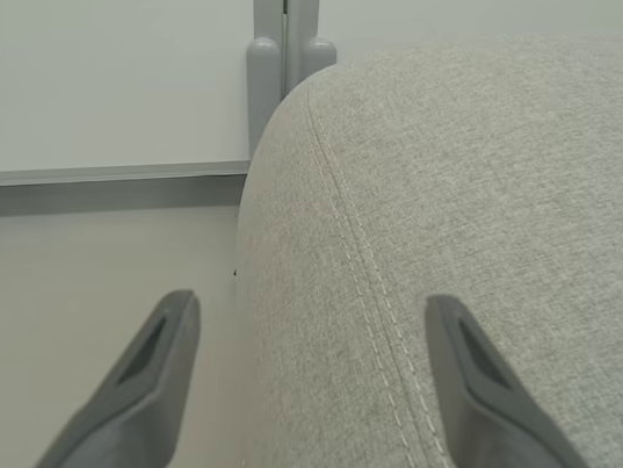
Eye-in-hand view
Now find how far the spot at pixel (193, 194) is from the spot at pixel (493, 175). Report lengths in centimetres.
64.0cm
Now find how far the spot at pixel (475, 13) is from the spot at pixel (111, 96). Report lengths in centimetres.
44.1cm
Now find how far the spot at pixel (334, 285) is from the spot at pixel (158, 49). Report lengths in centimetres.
53.2cm
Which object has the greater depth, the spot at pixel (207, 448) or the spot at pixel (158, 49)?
The spot at pixel (158, 49)
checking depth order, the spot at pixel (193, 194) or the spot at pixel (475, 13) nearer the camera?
The spot at pixel (475, 13)
